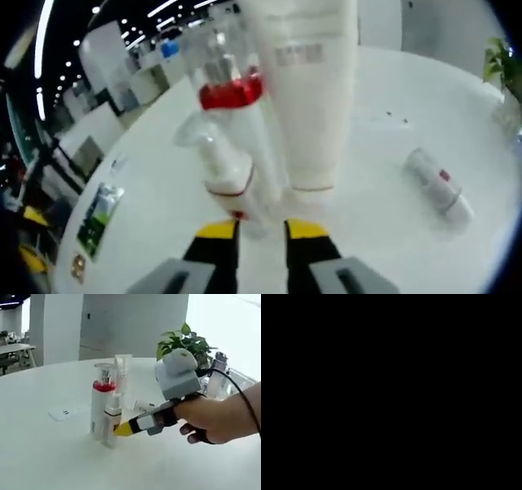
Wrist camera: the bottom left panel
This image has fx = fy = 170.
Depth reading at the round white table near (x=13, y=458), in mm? 247 mm
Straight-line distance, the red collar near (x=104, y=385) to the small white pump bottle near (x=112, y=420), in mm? 70 mm
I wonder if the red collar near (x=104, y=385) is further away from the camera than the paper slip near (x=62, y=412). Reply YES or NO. NO
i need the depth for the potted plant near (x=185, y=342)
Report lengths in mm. 945 mm
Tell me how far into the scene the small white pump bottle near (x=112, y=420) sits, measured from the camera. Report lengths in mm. 314 mm
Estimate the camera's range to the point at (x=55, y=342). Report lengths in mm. 2430 mm
